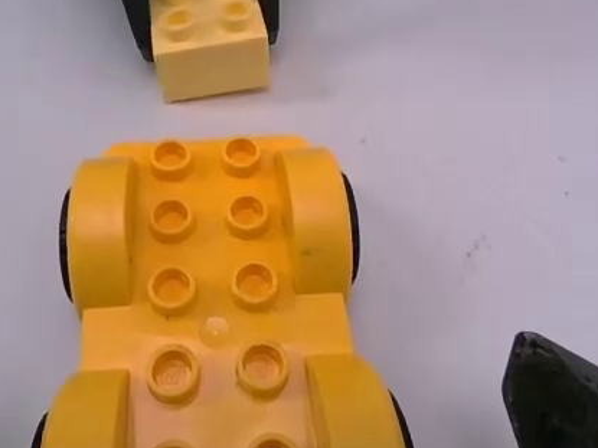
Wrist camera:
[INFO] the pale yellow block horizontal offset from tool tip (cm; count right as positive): -0.6
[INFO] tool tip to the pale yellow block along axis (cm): 8.7
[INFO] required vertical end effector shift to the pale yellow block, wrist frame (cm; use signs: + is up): 2.5
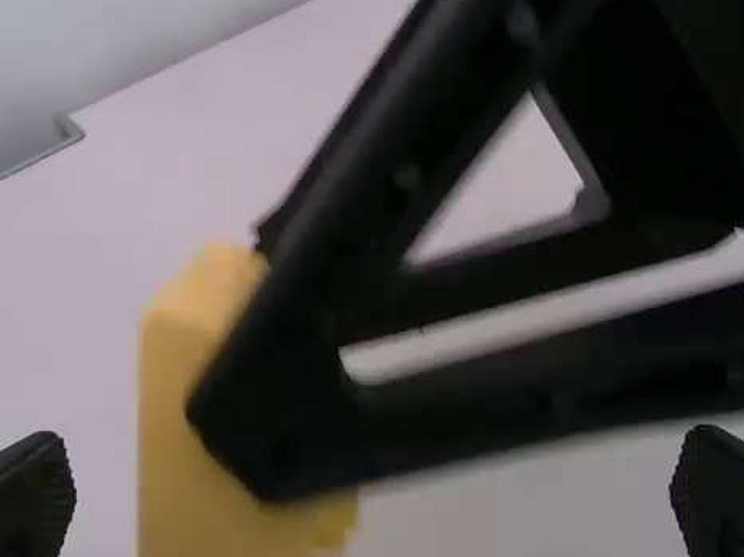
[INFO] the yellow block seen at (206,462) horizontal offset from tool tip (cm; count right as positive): -1.7
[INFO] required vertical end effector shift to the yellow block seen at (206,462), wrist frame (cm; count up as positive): 2.4
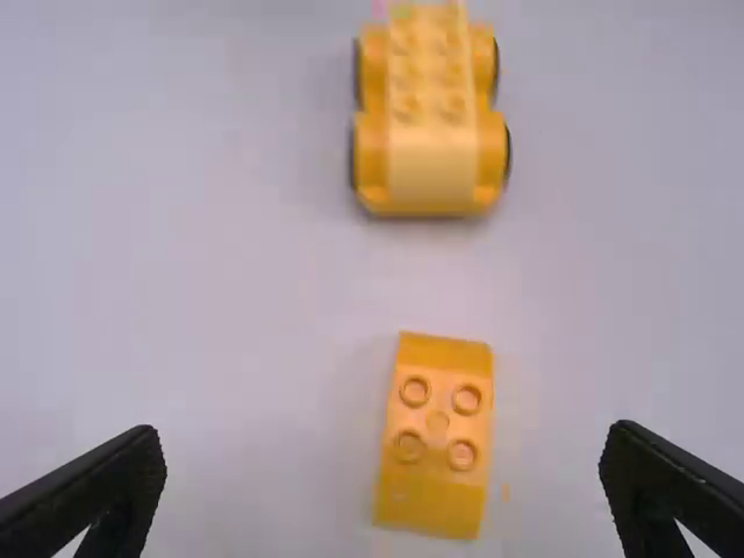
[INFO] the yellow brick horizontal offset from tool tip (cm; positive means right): 1.5
